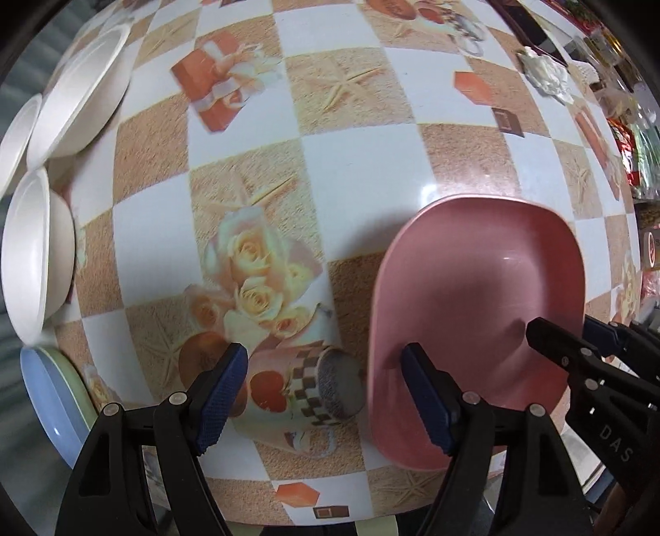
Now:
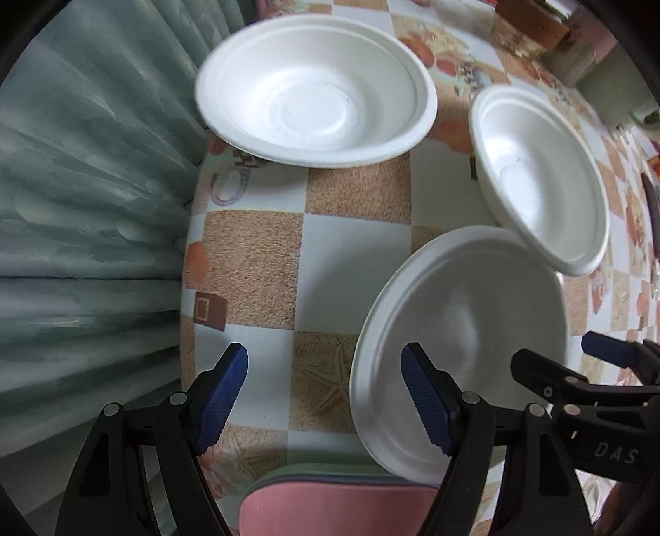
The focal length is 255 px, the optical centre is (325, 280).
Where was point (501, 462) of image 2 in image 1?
on the gripper
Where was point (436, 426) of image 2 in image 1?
on the gripper
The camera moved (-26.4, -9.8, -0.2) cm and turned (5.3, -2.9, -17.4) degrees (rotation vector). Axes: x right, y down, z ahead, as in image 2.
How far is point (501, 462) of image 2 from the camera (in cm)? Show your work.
Match in image 1: it moves with the camera, so can't triangulate
Estimated depth: about 7.1 cm
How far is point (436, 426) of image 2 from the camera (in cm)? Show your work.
Match in image 1: it moves with the camera, so can't triangulate
Estimated depth: about 6.7 cm
